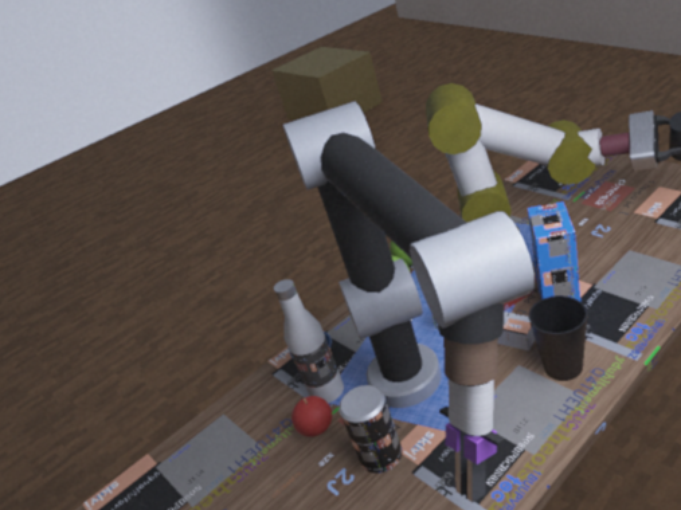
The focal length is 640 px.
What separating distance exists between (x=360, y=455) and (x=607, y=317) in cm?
48.3

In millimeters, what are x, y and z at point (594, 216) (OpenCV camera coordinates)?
(536, -81, 1306)

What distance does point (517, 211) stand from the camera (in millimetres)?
1403

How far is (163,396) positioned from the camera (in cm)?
246.9

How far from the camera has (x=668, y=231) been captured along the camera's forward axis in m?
1.20

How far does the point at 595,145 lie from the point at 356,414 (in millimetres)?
712

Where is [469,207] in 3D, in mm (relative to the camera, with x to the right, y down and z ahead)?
(245, -91, 1204)

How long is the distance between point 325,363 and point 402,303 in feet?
0.62

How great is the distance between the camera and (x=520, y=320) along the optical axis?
1.06 meters

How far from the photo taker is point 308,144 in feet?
2.74

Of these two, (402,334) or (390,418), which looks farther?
(402,334)

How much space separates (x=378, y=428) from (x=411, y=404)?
14.4 centimetres

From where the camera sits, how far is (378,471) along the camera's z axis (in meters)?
0.94

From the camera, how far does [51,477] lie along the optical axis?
2293mm

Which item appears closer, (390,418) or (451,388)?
(451,388)

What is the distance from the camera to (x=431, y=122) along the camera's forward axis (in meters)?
1.11
